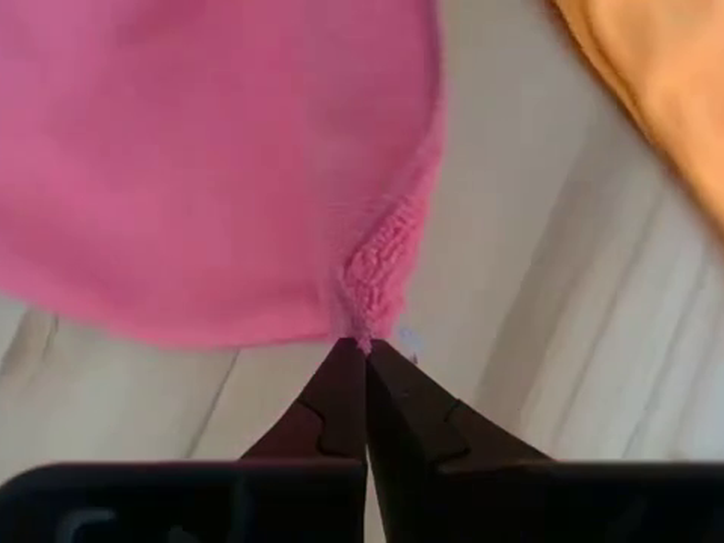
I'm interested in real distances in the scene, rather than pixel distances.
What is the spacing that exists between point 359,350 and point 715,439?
268mm

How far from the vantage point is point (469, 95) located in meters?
0.243

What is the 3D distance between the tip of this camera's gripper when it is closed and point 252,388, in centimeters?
13.0

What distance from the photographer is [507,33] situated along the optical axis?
0.247 meters

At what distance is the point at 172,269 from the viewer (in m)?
0.209

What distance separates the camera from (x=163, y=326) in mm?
211

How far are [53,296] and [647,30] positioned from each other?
306 millimetres

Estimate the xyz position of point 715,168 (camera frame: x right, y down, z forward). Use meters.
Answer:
(0.180, -0.053, 0.262)

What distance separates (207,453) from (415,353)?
0.354 ft

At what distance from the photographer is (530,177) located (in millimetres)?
250

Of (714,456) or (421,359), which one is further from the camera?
(714,456)

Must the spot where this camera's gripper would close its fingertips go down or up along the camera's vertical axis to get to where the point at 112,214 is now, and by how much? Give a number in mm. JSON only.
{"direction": "up", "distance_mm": 43}

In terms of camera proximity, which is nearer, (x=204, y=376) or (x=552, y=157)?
(x=204, y=376)

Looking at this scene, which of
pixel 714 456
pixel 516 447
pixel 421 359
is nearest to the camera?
pixel 516 447

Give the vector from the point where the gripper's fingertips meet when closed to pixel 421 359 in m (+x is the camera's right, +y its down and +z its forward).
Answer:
(0.026, 0.024, 0.130)

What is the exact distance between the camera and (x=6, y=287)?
7.73 inches

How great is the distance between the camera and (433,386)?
82 millimetres

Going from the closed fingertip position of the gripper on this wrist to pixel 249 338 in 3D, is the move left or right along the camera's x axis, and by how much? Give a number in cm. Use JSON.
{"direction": "left", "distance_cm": 5.3}

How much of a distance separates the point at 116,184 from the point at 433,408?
7.18 inches

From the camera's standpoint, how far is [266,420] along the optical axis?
0.735 feet

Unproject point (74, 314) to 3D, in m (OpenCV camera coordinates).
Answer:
(-0.126, 0.019, 0.204)

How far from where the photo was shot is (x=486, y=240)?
9.67 inches

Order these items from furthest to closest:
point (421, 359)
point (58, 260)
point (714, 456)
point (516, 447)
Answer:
point (714, 456), point (421, 359), point (58, 260), point (516, 447)

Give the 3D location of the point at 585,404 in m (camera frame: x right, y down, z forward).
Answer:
(0.114, 0.068, 0.257)

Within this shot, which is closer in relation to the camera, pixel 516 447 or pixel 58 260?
pixel 516 447

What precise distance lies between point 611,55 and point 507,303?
0.434 ft
